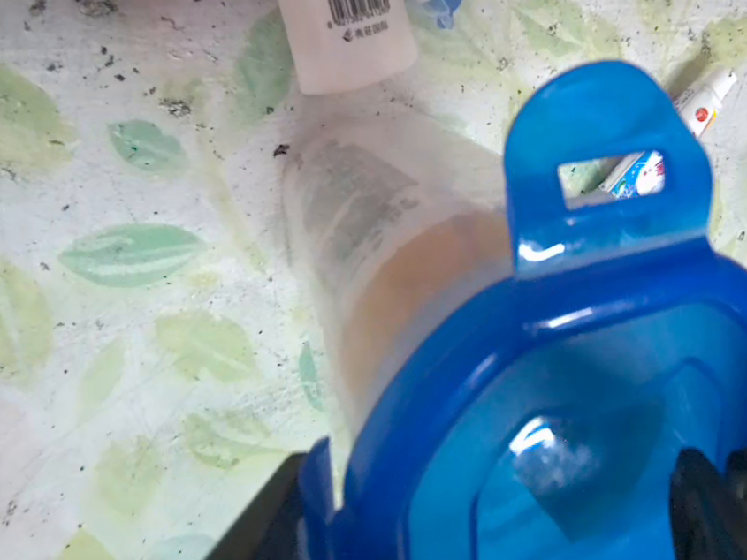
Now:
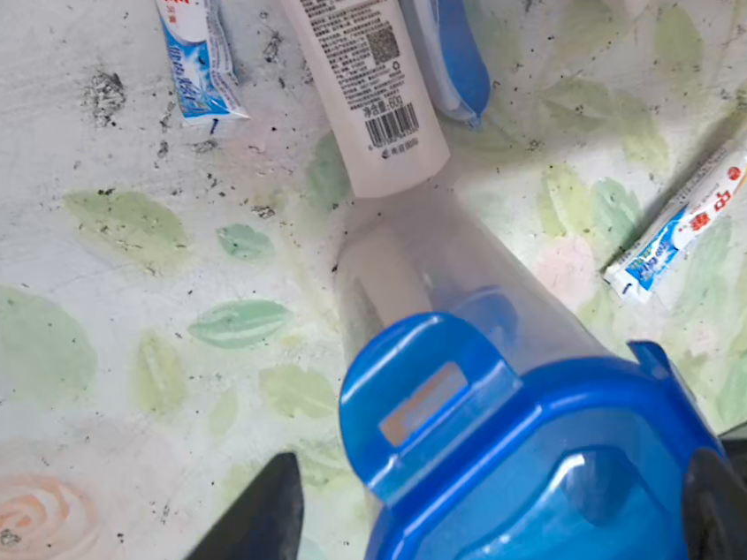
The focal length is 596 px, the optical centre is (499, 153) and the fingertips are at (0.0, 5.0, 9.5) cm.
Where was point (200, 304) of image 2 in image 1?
[79, 224]
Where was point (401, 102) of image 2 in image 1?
out of view
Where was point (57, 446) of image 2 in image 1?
out of view
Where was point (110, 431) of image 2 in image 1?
out of view
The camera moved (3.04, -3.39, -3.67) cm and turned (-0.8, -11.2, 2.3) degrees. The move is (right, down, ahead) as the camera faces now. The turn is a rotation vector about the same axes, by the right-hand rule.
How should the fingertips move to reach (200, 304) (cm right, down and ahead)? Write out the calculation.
Match in image 1: (79, 224)
Lens distortion: small, but non-square pixels can throw off triangulation
Estimated depth ≈ 23.2 cm
Right of the camera ≈ -11.7 cm
Down from the camera ≈ 5.5 cm
From the fingertips = (right, down, depth) - fingertips = (-11.7, 5.5, 23.2) - (0.0, 5.0, 9.5) = (-11.7, 0.5, 13.7) cm
Is that point where the fingertips would close? no
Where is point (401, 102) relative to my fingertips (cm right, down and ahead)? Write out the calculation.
Match in image 1: out of view, so can't triangulate
Estimated depth ≈ 21.5 cm
Right of the camera = (x - centre x) * depth / focal length = (401 - 499) * 21.5 / 596 = -3.5 cm
Down from the camera = (y - centre y) * depth / focal length = (102 - 153) * 21.5 / 596 = -1.8 cm
From the fingertips = (right, down, depth) - fingertips = (-3.5, -1.8, 21.5) - (0.0, 5.0, 9.5) = (-3.5, -6.8, 12.0) cm
Is that point where the fingertips would close? no
